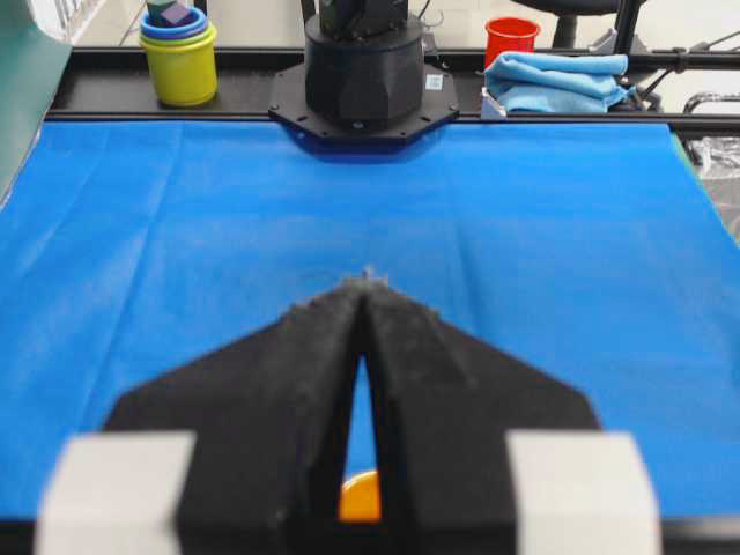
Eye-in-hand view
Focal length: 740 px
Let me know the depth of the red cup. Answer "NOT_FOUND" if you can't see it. 905 mm
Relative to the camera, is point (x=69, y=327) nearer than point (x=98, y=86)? yes
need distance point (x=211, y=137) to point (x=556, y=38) 1582 mm
